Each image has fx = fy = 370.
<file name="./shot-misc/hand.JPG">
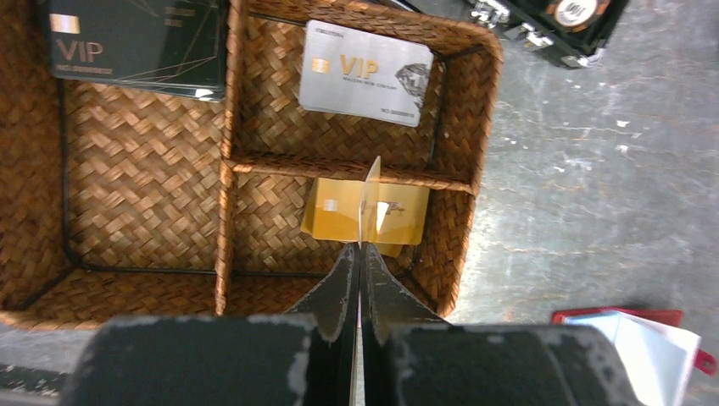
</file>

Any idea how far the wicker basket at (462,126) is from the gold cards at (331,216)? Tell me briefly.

Approximately 11.1 cm.

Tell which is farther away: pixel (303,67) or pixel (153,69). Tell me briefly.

It would be pixel (303,67).

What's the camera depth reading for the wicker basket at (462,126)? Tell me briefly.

Roughly 25.0 cm from the viewpoint.

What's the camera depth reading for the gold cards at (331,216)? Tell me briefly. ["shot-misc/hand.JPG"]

26.6 cm.

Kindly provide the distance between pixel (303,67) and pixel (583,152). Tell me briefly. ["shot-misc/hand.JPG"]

~26.6 cm

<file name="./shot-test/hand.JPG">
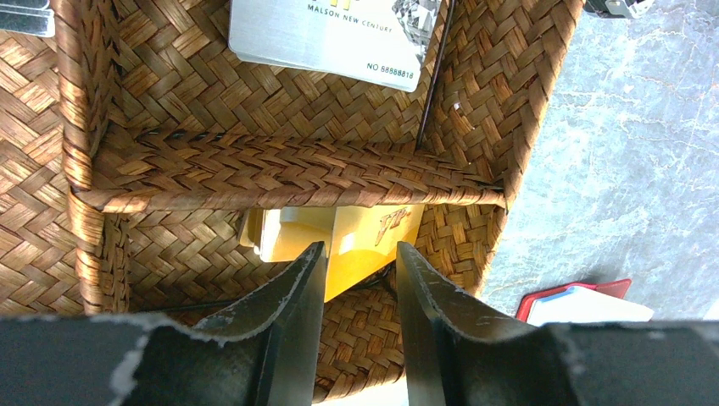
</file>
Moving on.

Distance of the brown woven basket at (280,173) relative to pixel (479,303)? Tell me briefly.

Around 7.9 cm, point to point.

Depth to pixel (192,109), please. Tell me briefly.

About 15.9 cm from the camera.

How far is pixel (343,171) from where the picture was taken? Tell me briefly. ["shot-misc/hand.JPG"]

21.0 cm.

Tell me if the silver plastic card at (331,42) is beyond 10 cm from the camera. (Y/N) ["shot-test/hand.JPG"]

Y

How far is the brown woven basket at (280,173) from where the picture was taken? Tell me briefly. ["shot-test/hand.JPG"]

It's 13.0 cm away.

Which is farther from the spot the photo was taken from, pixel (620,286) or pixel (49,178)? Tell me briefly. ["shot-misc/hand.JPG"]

Pixel (620,286) lies farther out.

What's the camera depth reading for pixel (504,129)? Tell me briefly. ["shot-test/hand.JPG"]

Around 16.2 cm.

